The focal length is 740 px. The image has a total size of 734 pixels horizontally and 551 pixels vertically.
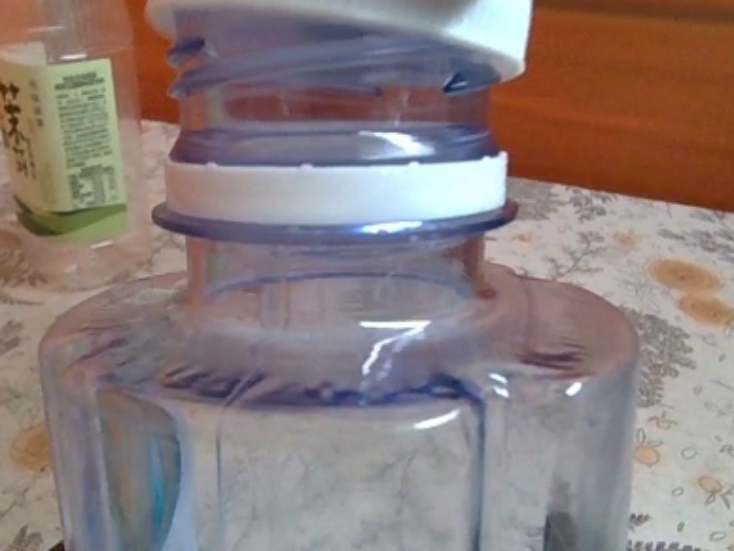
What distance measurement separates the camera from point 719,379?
0.344 meters

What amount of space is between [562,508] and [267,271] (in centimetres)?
3.8

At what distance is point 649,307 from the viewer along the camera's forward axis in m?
0.401

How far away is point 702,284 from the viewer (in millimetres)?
428

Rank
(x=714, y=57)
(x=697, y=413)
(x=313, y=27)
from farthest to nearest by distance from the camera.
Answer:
(x=714, y=57) > (x=697, y=413) > (x=313, y=27)

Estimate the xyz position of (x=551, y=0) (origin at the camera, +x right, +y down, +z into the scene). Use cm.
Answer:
(13.5, -20.2, 55.7)

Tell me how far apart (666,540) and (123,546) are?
0.230 metres

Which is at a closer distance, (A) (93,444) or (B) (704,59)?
(A) (93,444)

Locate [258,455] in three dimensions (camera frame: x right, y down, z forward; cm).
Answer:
(-1.0, 1.7, 6.9)

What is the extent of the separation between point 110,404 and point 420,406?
0.098 feet

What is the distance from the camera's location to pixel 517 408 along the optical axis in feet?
0.235

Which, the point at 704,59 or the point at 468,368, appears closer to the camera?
the point at 468,368

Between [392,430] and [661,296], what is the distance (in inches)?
14.92

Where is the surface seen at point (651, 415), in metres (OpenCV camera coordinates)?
(0.120, 0.059, 0.316)

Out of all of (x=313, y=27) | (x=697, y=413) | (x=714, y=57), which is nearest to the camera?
(x=313, y=27)

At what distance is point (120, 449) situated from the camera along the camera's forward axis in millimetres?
70

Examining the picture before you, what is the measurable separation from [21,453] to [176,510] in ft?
0.759

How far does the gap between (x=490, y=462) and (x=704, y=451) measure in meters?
0.262

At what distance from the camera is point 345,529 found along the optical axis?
71mm

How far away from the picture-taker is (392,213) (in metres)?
0.075

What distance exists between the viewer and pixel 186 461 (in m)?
0.069

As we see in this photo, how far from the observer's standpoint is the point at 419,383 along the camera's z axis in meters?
0.072
